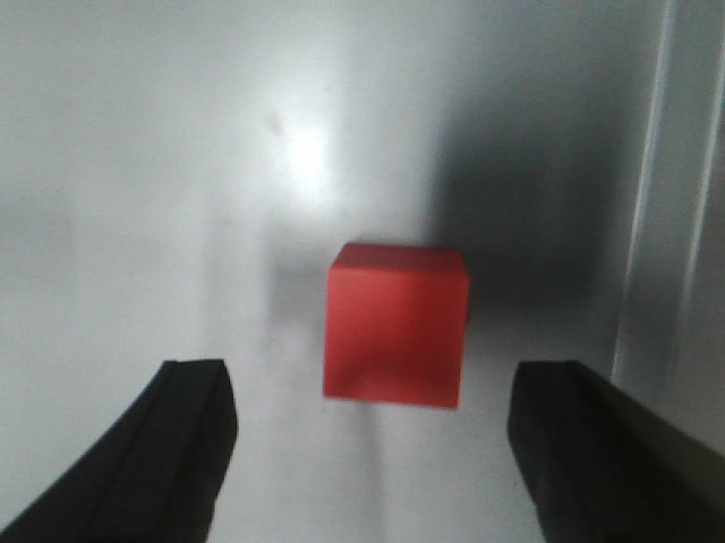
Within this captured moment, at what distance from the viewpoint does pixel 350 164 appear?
17.1 centimetres

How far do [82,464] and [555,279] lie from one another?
0.136m

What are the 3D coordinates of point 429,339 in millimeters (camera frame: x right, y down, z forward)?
(17, 23, 143)

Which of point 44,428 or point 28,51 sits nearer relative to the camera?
point 28,51

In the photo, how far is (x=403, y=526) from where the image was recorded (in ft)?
0.637

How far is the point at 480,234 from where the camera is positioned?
0.171 meters

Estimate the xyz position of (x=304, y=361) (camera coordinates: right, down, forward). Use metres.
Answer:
(-0.019, 0.037, 0.186)

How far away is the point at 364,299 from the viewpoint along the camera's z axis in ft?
0.473

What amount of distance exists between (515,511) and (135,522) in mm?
151

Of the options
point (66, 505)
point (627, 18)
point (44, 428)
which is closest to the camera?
point (66, 505)

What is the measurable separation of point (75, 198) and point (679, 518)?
0.590ft

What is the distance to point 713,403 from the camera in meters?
0.159

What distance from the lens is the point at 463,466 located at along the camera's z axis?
7.38 inches

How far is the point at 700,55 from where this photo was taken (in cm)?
15.6

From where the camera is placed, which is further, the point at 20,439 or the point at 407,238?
the point at 20,439

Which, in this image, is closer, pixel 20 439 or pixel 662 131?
pixel 662 131

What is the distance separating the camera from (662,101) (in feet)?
0.521

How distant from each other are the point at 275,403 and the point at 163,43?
0.393 feet

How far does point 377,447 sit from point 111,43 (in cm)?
15.4

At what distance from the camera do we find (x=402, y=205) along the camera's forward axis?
17.2 centimetres

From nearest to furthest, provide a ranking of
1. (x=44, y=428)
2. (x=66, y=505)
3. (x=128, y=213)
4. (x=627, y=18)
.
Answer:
(x=66, y=505)
(x=627, y=18)
(x=128, y=213)
(x=44, y=428)

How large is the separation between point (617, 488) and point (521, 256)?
98 mm

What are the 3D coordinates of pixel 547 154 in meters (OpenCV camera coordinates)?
(0.054, -0.028, 0.164)
